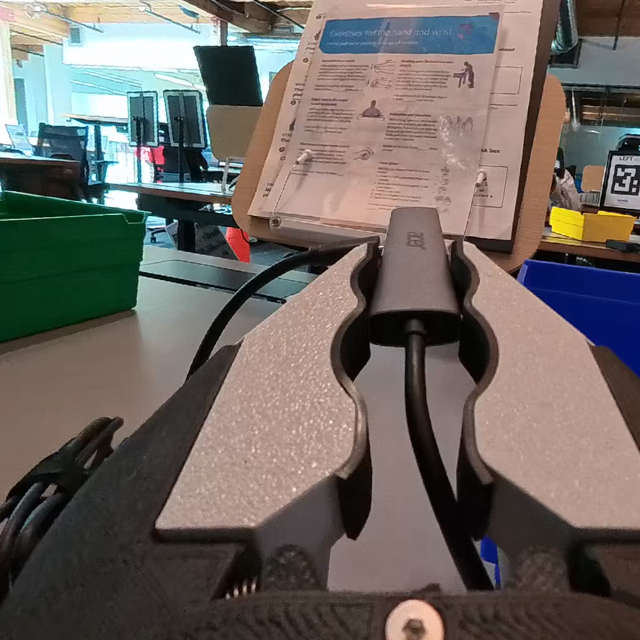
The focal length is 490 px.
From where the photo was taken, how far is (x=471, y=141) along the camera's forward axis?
477 millimetres

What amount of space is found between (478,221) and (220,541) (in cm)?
44.0

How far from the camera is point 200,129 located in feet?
9.674

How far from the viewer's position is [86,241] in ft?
1.616

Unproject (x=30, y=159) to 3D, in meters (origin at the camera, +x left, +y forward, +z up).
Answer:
(1.671, 3.324, 0.988)

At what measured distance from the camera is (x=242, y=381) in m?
0.090

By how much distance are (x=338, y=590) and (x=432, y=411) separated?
0.561 feet

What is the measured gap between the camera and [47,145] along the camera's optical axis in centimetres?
420.0

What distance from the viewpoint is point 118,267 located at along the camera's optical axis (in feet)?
1.754

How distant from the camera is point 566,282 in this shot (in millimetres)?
399

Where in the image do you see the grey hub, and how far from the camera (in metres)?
(413, 276), 0.121 metres

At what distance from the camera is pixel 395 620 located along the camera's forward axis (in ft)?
0.173

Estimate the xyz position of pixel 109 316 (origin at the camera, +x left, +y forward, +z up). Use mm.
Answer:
(198, 542, 6)
